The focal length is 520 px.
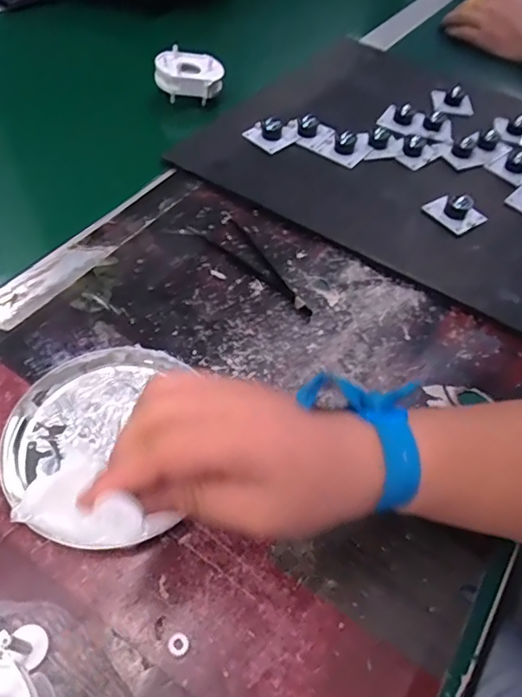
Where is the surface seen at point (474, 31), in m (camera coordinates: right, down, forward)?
(0.277, -0.412, 0.683)

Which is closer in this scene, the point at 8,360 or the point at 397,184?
the point at 8,360

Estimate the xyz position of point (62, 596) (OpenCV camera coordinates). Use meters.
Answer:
(-0.103, 0.129, 0.273)

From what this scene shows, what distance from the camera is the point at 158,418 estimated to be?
0.21 metres

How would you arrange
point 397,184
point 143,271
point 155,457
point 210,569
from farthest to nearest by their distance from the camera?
point 397,184
point 143,271
point 210,569
point 155,457

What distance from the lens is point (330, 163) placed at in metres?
0.52

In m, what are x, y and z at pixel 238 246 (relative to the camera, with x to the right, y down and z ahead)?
(-0.018, -0.086, 0.440)

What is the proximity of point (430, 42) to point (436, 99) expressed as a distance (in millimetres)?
192

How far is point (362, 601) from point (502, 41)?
0.77 metres

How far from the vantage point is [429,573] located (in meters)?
0.29

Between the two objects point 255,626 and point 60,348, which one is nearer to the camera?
point 255,626

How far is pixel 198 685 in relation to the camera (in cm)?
25.4

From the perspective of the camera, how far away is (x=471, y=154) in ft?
1.77

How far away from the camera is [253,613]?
0.903 ft

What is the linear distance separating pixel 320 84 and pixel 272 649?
0.64 metres

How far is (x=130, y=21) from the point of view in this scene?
2.312 feet

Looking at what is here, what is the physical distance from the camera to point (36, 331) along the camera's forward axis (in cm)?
37.3

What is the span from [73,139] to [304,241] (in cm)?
55.7

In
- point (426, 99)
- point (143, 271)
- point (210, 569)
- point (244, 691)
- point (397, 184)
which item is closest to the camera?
point (244, 691)

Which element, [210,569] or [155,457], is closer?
[155,457]

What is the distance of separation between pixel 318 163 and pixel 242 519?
15.89 inches

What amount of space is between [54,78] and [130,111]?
11.5cm

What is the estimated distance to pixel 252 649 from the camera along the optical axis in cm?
26.6
